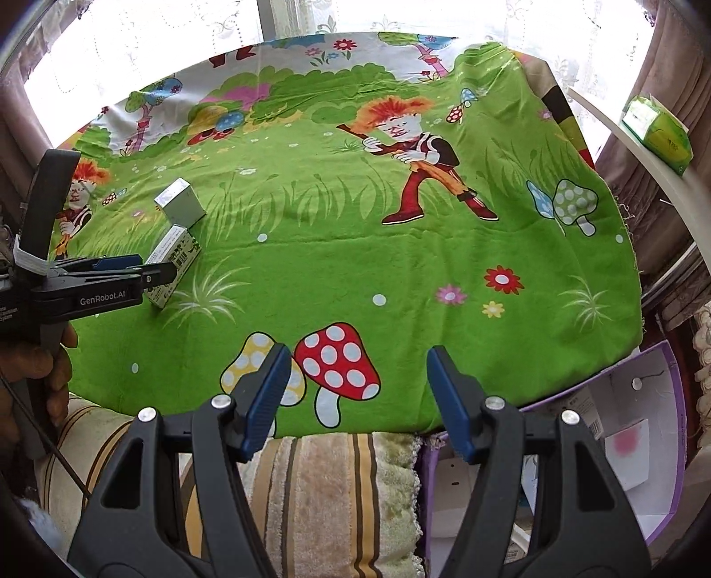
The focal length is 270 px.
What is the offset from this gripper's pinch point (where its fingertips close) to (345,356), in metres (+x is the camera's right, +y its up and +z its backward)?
(-0.011, -0.018, -0.052)

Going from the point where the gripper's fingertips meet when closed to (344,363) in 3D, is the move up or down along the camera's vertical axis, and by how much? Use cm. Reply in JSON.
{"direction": "down", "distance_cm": 2.2}

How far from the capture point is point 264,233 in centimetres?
24.5

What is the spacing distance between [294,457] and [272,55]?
1.989 feet

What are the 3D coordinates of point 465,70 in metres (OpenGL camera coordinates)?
(0.155, 0.302, -0.295)

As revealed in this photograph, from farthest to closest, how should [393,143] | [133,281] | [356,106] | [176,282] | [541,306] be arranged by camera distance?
[356,106] → [393,143] → [176,282] → [541,306] → [133,281]

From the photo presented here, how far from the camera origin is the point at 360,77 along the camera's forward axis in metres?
0.380

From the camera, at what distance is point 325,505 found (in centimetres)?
9.7

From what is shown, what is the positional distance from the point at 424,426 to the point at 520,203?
21.8 cm

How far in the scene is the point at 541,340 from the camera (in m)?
0.174

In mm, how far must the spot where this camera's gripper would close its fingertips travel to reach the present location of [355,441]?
65

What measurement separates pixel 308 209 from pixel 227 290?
10.9 centimetres

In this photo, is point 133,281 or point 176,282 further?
point 176,282

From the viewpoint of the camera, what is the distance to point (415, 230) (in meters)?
0.238

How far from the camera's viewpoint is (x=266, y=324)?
0.643 ft

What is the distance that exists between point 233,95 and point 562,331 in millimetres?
599

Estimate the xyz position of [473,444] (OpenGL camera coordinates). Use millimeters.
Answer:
(32, -48, -63)

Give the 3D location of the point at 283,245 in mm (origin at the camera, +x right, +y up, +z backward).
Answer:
(-68, 28, -236)

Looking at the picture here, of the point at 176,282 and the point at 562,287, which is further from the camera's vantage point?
the point at 176,282

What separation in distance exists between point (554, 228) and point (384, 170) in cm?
19.0

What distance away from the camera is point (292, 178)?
0.291 m

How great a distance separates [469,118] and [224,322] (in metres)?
0.344

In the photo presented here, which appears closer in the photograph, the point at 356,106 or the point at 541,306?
the point at 541,306

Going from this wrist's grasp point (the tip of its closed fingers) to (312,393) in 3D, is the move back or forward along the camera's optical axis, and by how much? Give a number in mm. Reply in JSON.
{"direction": "forward", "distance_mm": 39}

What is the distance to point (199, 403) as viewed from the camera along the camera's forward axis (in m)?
0.162

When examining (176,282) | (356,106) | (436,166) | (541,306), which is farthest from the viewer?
(356,106)

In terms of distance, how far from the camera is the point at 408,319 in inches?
7.58
